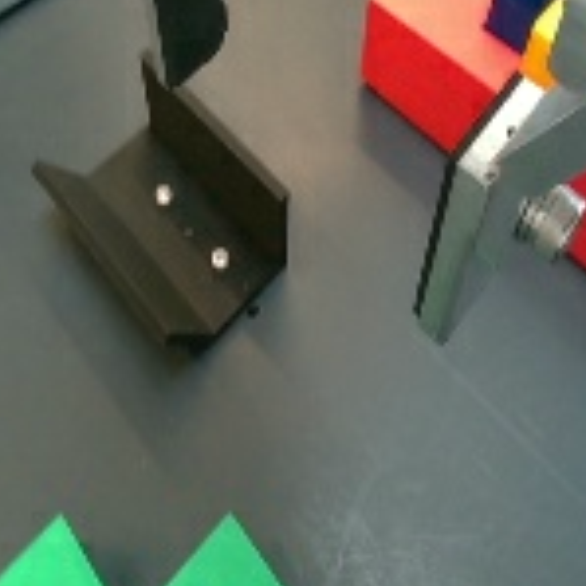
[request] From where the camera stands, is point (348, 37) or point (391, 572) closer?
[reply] point (391, 572)
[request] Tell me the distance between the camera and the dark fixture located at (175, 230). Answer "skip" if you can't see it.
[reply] about 361 mm
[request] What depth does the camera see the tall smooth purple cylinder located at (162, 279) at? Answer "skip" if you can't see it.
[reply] skip
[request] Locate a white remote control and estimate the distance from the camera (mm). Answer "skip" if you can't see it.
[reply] skip
